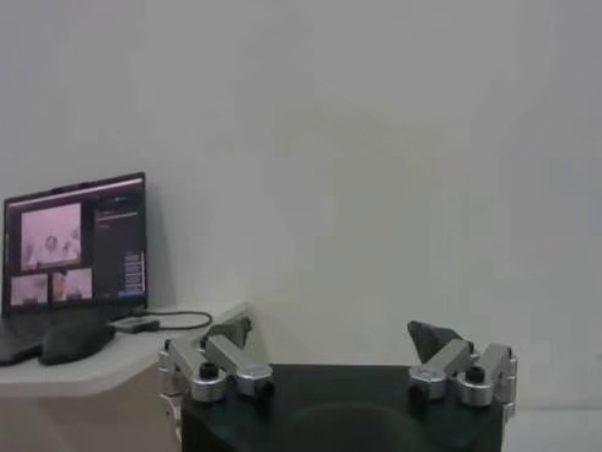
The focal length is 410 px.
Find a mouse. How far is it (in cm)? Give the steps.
Location: (74, 340)
Opposite edges: (42, 348), (114, 333)
Size in the image = sqrt((114 - 42)^2 + (348 - 333)^2) = 74 px
Physical size ≈ 8.5 cm
Depth = focal length * physical size / size in the image = 410 * 8.5 / 74 = 47.1 cm
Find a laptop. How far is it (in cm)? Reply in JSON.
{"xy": [74, 247], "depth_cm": 75.6}
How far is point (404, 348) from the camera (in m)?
0.635
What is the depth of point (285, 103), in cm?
69.3
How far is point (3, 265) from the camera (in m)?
0.798
